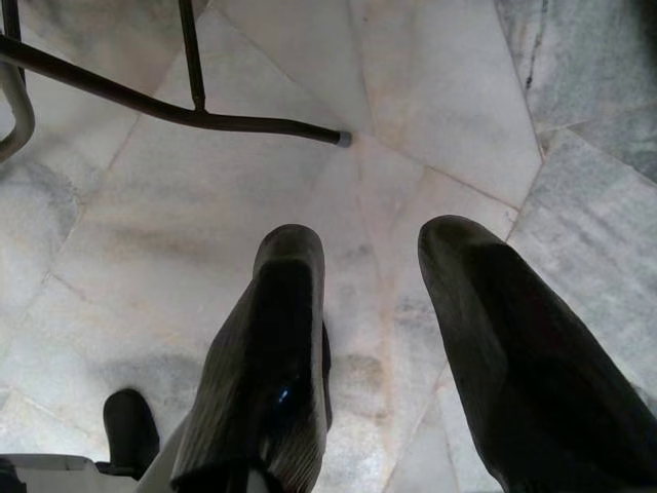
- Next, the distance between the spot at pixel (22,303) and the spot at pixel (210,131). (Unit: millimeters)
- 404 mm
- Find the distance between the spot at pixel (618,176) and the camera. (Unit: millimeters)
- 647 mm
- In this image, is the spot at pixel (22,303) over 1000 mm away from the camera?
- no
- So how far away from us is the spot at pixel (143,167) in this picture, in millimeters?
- 670 mm
